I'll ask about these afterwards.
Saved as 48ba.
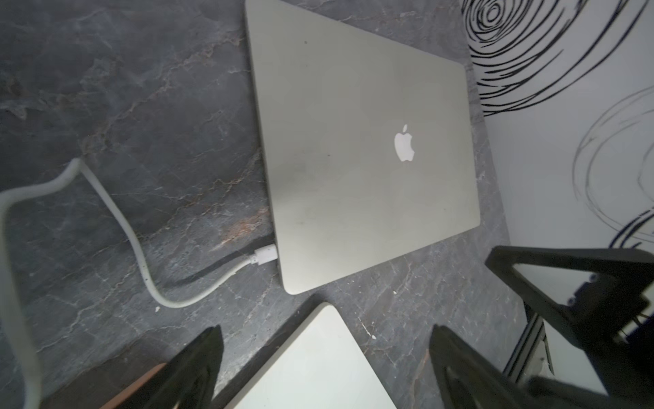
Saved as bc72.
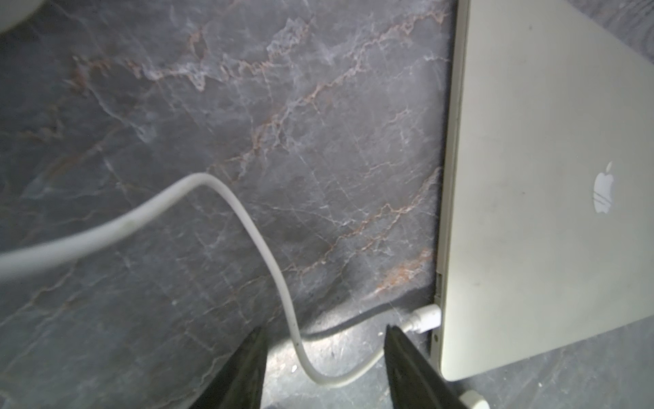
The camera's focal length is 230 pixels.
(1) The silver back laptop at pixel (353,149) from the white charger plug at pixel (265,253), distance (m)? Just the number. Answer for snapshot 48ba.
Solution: 0.116
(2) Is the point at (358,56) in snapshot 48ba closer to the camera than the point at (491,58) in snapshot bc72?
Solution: No.
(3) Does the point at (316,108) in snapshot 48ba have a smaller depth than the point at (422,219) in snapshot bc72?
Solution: No.
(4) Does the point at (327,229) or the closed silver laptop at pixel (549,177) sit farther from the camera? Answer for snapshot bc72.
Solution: closed silver laptop at pixel (549,177)
